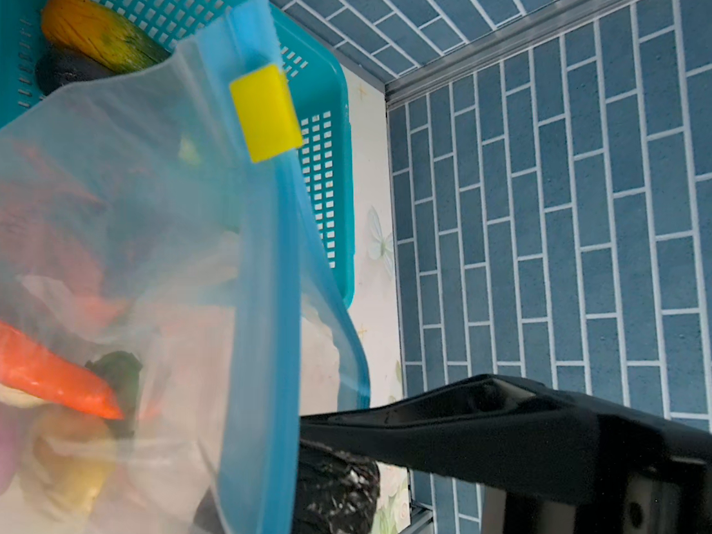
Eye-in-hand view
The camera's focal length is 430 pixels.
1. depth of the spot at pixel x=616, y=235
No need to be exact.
Estimated at 70 cm.
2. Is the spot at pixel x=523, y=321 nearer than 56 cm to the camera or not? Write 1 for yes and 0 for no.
0
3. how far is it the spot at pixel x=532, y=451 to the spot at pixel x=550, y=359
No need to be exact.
I'd say 68 cm.
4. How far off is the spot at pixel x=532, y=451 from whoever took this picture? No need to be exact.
Maybe 11 cm.
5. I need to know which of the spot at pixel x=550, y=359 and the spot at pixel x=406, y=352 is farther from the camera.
Probably the spot at pixel x=406, y=352.
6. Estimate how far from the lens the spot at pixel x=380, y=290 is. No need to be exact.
Maybe 75 cm.
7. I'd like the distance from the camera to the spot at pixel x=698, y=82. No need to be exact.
The camera is 67 cm from the spot at pixel x=698, y=82.
